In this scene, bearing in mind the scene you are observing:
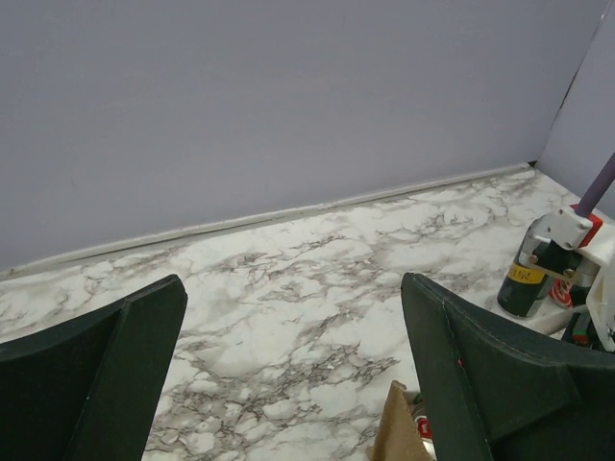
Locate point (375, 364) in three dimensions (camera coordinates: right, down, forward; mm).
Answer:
(84, 169, 492)

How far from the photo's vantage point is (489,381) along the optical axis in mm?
78

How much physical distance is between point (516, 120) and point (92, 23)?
79.5 centimetres

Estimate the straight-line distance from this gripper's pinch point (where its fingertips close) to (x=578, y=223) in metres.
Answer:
0.165

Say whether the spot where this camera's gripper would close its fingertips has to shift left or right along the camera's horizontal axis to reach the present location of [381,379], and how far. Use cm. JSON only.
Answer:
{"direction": "right", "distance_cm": 9.6}

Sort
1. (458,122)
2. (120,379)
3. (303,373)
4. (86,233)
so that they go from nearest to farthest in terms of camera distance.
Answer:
(120,379)
(303,373)
(86,233)
(458,122)

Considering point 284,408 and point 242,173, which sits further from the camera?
point 242,173

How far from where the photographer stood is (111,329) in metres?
0.094

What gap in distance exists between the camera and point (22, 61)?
46.3cm

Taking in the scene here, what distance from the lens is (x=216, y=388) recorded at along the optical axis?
18.30 inches

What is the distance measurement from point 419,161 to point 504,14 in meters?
0.289

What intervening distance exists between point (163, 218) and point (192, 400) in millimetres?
337

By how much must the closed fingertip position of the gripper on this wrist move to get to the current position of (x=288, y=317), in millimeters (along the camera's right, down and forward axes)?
(-25, 100, 399)

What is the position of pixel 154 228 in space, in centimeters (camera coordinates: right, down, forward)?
(-28.1, -1.3, 67.3)

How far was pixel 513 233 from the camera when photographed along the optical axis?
0.697m

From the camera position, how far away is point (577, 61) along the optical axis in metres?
0.764

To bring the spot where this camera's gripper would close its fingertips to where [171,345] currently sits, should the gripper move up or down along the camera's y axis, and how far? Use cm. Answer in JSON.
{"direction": "down", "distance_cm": 2.1}

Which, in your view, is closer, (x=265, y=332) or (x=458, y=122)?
(x=265, y=332)

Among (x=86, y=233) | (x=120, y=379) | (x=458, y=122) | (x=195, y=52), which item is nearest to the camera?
(x=120, y=379)

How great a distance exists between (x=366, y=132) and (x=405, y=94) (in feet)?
0.310

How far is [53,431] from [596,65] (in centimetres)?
99.1

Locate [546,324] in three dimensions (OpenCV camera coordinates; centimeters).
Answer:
(34.3, 12.9, 54.3)

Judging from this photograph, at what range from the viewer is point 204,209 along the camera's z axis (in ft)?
2.249

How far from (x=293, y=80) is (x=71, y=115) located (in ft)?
1.063

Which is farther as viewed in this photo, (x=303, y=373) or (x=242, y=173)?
(x=242, y=173)

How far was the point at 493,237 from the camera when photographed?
2.259 ft

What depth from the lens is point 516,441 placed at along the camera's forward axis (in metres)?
0.070
